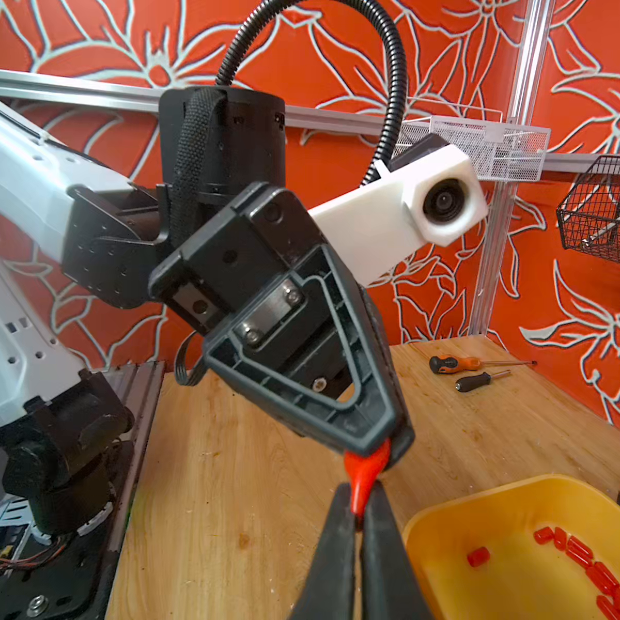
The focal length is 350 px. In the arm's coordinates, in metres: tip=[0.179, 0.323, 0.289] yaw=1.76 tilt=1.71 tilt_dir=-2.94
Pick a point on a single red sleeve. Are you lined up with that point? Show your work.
Single red sleeve: at (362, 479)
Going straight down, the gripper lands at: (362, 500)
Offset right in the image: about -0.001 m
Offset up in the image: about 0.000 m
Image right, in the arm's axes = (cos(yaw), sin(yaw)) = (cos(1.76), sin(1.76)) = (-0.188, 0.982)
Image up, in the arm's axes = (-sin(yaw), cos(yaw)) = (-0.982, -0.188)
Move = offset right * image right + offset up * image up = -0.001 * (-0.188, 0.982) + 0.000 * (-0.982, -0.188) = (0.000, -0.001) m
New position = tip + move = (0.179, 0.323) + (0.000, -0.001) = (0.179, 0.322) m
Distance to move = sqrt(0.000^2 + (-0.001)^2) = 0.001 m
Lined up (within 0.02 m)? 0.001 < 0.02, so yes
